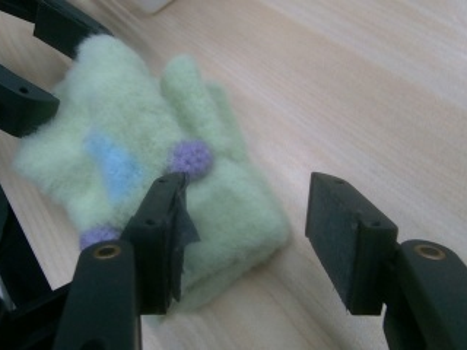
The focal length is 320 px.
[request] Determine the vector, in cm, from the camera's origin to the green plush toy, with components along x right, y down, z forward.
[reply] (-2.8, -1.6, 10.8)
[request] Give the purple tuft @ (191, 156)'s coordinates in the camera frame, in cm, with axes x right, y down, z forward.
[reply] (-0.8, -0.6, 10.1)
